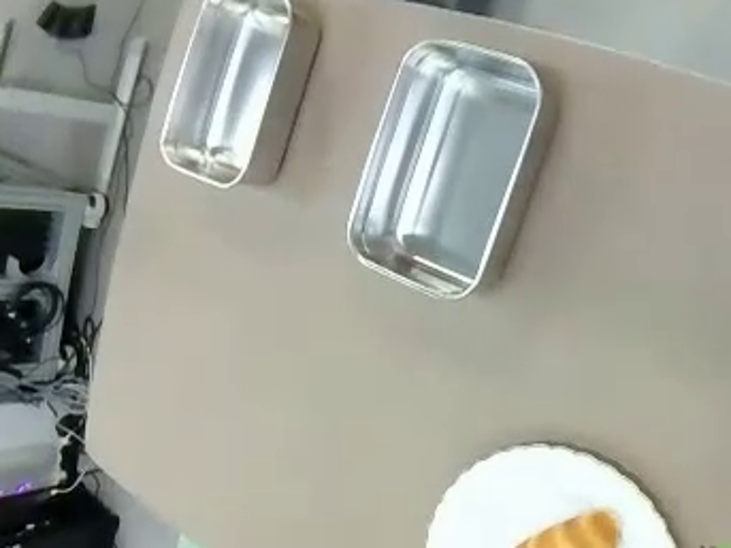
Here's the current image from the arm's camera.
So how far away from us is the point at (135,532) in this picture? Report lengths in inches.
87in.
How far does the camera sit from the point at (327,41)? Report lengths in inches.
Roughly 28in.
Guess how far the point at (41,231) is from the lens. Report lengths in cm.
Roughly 218cm.
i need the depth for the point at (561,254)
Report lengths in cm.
About 58cm from the camera.
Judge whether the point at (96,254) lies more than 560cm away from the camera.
No
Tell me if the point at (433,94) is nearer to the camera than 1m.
Yes
